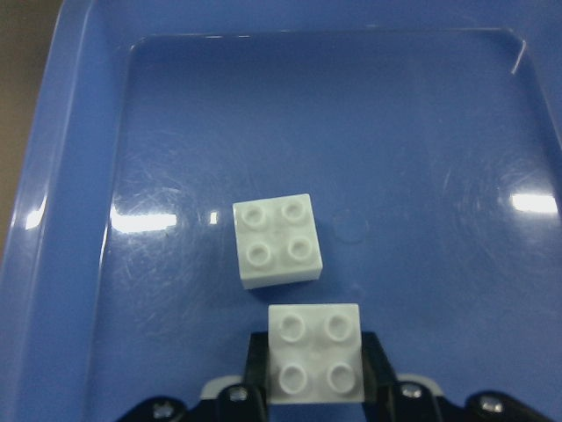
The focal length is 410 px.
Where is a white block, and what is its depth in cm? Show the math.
Position in the image: (314, 338)
Endpoints: (316, 305), (316, 402)
Size in the image = 402 − 305 = 97 px
Real size ≈ 3.0 cm
Distance from the camera = focal length × real size / size in the image = 410 × 3.0 / 97 = 12.7 cm
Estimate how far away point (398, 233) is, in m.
0.182
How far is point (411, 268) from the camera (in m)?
0.176
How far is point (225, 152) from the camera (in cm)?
19.7
